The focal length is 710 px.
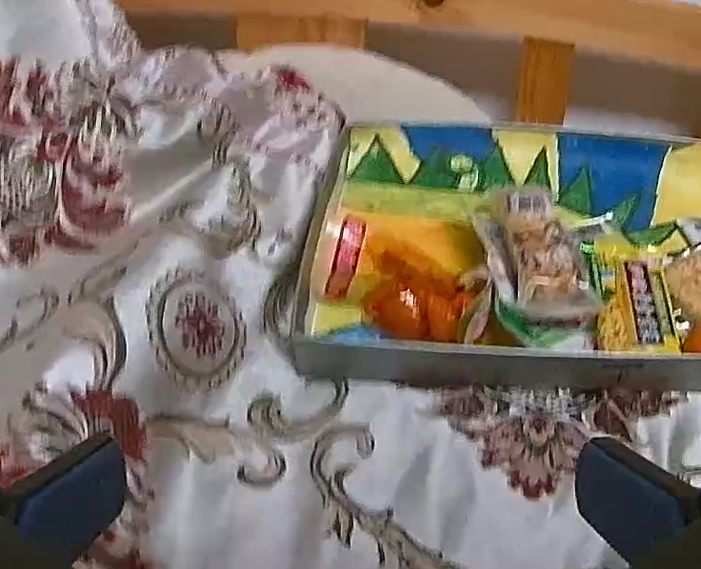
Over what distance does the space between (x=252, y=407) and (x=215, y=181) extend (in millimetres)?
178

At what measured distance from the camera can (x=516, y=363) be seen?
370mm

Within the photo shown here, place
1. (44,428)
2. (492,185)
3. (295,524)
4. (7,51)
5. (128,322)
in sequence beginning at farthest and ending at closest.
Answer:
(492,185) → (7,51) → (128,322) → (295,524) → (44,428)

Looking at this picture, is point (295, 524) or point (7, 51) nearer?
point (295, 524)

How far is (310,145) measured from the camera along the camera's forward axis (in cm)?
53.3

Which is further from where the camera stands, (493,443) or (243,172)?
(243,172)

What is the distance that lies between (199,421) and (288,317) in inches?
4.38

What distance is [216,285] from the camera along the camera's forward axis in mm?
401

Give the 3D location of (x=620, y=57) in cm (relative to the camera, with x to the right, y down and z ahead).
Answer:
(24.7, -20.7, 58.8)

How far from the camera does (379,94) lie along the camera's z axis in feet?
1.900

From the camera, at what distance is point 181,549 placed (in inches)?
10.49

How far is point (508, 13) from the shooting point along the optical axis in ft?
1.873

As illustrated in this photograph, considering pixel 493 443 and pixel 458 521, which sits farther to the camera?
pixel 493 443

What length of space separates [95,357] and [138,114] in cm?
22.5

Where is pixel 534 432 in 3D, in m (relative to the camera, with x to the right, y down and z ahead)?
(0.094, 0.076, 0.348)

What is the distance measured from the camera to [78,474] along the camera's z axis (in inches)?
4.56

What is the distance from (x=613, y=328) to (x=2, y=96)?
1.386 feet

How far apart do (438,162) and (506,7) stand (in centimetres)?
15.7

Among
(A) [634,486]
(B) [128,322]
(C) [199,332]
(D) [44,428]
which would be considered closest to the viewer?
(A) [634,486]

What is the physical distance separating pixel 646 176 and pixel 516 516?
34.8 cm

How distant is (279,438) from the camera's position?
341mm

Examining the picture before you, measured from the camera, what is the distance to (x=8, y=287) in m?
0.376

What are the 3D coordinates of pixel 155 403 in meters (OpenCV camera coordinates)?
(-0.091, 0.056, 0.318)
